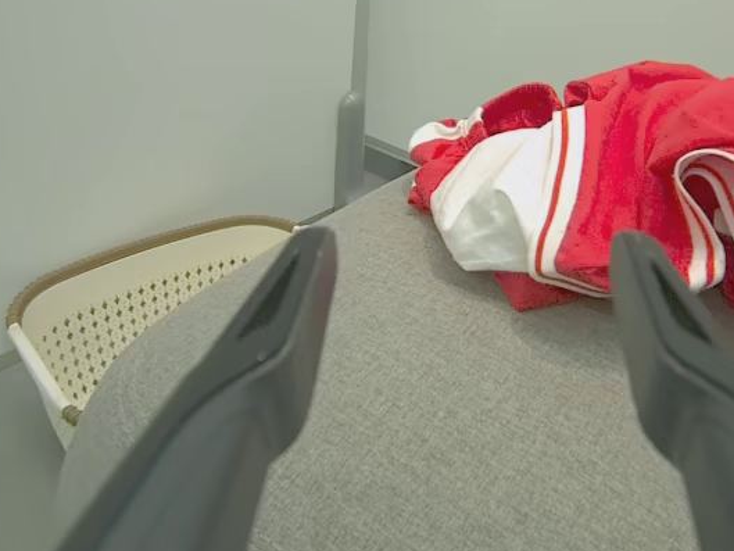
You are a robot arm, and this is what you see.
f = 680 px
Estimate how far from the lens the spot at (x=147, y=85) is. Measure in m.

0.651 m.

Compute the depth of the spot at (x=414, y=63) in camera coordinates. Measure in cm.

Roughly 101.9 cm.

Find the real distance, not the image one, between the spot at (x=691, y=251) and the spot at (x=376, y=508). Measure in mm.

Around 168 mm, point to point.

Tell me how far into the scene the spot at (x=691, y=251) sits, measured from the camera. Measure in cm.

The camera is 28.1 cm from the spot at (x=691, y=251).

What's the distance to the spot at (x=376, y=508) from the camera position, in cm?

25.5 cm.

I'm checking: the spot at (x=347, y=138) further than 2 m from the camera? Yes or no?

No.

